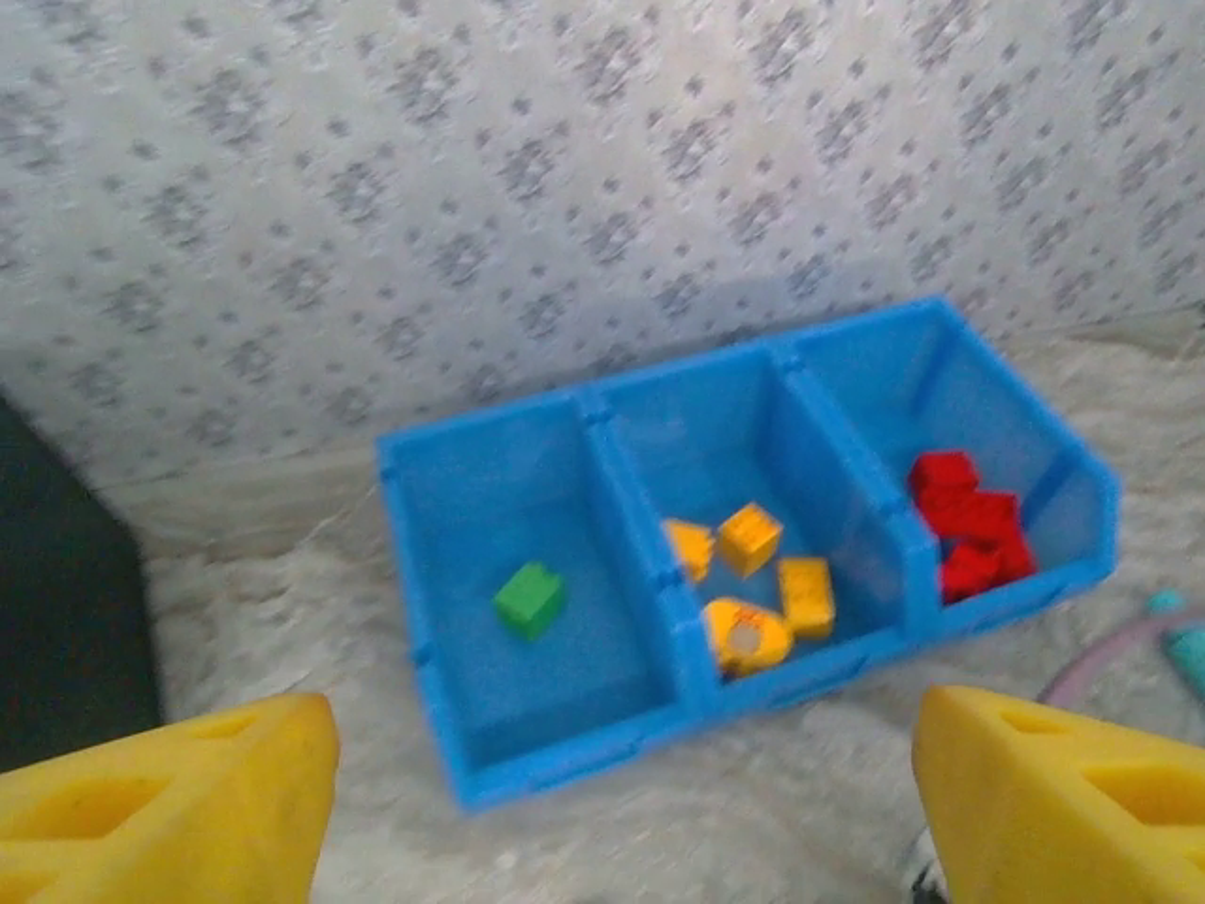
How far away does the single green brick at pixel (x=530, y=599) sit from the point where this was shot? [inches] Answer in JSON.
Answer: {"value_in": 20.4}
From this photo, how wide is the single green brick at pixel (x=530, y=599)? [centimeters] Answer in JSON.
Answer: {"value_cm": 4.3}
